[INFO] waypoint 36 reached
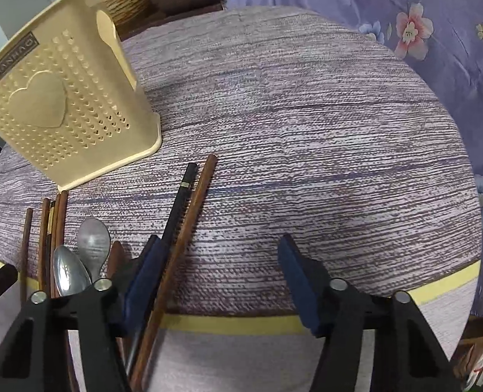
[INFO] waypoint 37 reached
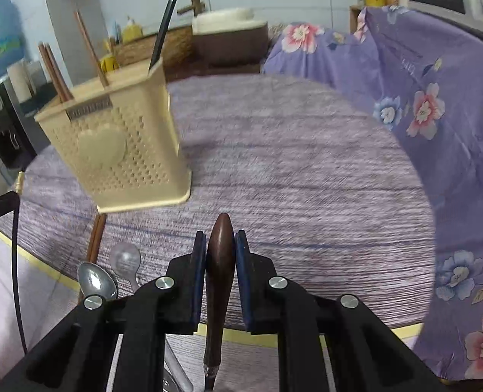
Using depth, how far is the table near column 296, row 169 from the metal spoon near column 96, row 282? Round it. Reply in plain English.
Somewhere around 0.26 m.
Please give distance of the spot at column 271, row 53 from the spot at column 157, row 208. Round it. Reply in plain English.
It comes to 0.62 m.
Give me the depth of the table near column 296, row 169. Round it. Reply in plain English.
Estimated at 0.29 m.
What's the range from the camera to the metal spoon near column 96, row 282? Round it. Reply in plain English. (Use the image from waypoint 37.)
That's 0.19 m.
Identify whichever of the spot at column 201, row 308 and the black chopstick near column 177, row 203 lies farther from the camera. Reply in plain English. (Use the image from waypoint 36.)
The black chopstick near column 177, row 203 is further away.
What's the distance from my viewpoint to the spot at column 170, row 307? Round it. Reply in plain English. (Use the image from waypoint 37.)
Roughly 0.07 m from the viewpoint.
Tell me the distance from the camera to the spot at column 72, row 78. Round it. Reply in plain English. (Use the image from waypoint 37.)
Close to 0.73 m.
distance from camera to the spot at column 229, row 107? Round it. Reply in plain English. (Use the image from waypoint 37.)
About 0.43 m from the camera.
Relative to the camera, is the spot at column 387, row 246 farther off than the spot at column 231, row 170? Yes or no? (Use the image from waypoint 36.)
no
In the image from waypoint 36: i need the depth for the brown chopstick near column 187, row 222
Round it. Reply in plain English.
The camera is 0.15 m from the brown chopstick near column 187, row 222.
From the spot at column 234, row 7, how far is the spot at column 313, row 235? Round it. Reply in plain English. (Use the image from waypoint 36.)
Roughly 0.65 m in a straight line.
